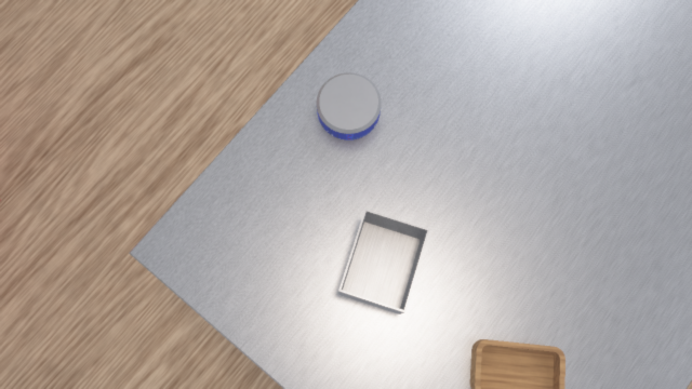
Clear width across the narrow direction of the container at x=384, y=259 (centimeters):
8
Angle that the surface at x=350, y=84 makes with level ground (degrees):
0
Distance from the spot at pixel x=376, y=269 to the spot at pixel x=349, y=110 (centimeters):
21
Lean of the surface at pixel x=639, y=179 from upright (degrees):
90
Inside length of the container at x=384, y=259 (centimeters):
10
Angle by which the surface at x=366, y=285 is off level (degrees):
0
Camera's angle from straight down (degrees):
13
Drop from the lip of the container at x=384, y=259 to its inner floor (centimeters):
7
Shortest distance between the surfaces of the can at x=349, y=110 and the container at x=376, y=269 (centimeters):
11
